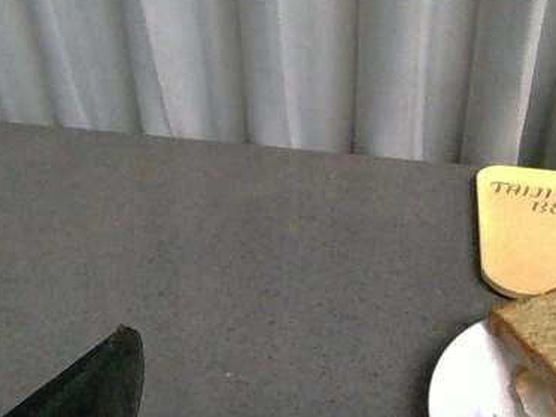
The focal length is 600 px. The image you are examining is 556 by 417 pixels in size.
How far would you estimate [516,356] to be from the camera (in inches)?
15.45

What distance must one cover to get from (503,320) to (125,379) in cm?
33.9

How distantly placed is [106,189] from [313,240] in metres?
0.25

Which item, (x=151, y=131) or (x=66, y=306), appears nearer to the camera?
(x=66, y=306)

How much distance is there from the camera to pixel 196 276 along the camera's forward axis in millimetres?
517

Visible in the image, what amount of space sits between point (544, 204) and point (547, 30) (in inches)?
7.14

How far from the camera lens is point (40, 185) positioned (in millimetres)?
675

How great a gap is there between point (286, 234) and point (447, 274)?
0.16 metres

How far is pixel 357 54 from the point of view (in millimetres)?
664

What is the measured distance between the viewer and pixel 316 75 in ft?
2.24

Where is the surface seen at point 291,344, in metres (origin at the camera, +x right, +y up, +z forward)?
(0.010, -0.101, 0.437)

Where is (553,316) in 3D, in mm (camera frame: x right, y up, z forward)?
(180, -71, 374)

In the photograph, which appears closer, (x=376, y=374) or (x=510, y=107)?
(x=376, y=374)

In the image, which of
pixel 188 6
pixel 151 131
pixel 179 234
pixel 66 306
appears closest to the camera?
pixel 66 306

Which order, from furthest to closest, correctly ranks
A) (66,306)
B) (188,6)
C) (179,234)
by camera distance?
(188,6) > (179,234) > (66,306)

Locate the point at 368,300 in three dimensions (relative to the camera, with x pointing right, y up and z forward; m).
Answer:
(0.074, -0.074, 0.478)

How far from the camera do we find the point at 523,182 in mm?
643

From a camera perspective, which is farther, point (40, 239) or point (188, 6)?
point (188, 6)

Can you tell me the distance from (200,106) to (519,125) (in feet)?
1.23

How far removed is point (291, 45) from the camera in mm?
650

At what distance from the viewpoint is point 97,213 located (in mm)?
618

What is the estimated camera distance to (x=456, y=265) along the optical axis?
1.686 ft

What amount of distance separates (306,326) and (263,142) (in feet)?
1.08
